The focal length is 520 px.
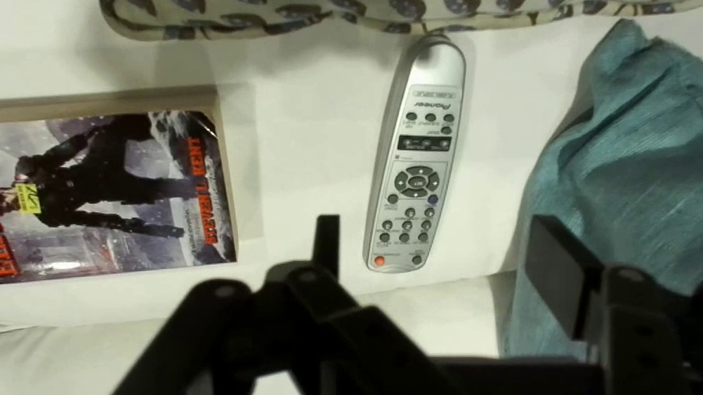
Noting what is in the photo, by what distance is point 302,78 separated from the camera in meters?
0.306

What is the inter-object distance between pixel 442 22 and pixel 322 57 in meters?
0.109

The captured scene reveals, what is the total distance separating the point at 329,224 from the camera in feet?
0.510

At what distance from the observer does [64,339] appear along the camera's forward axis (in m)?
0.400

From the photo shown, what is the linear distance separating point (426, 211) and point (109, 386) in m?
0.289

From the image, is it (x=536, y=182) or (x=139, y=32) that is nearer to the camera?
(x=139, y=32)

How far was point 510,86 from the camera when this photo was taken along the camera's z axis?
33.3 cm

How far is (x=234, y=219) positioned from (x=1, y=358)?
0.242m

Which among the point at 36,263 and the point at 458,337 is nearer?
the point at 36,263

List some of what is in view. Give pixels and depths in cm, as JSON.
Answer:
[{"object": "white sofa seat", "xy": [307, 153], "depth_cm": 33.0}]

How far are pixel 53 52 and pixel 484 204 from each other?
0.290 m

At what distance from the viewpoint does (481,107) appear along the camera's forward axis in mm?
337

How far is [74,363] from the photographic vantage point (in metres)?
0.403

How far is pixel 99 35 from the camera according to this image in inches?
10.88

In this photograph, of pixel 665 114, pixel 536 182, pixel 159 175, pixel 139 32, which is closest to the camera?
pixel 139 32

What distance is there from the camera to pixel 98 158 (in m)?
0.278

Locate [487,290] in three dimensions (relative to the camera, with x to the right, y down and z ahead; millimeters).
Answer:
(113, 78, 434)

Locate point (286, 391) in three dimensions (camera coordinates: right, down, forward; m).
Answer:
(-0.056, 0.164, 0.438)
